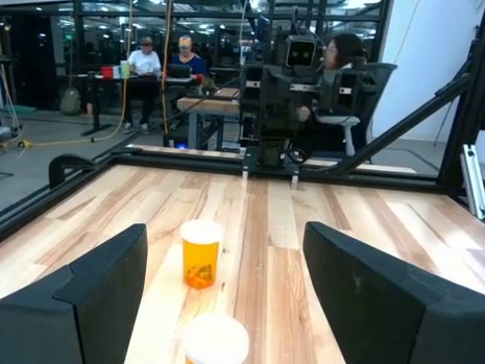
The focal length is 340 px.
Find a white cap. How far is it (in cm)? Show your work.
Location: (215, 338)
Edges: (183, 338), (248, 338)
Size in the image = 248 − 183 = 65 px
Physical size ≈ 4.5 cm
Depth = focal length × physical size / size in the image = 340 × 4.5 / 65 = 23.5 cm
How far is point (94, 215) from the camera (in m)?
0.55
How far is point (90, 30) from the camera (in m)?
4.15
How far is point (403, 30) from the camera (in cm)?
343.4
